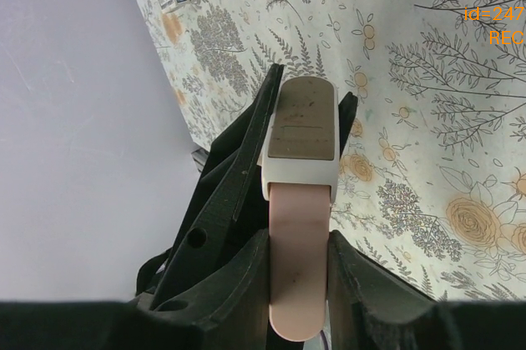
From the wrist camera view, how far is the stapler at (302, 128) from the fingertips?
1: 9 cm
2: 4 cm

2

